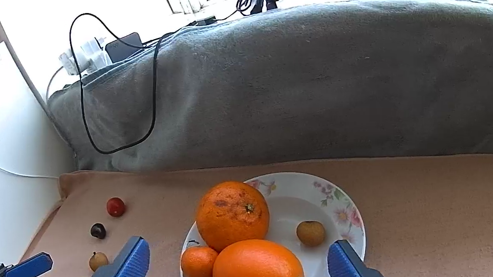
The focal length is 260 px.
width of the brown fruit @ (310, 233) ... 3 cm
the brown fruit @ (310, 233) camera distance ... 23 cm
straight-line distance the flowered plate @ (296, 197) to the brown fruit @ (310, 233) ... 5 cm
estimated depth of the flowered plate @ (296, 197) ... 27 cm
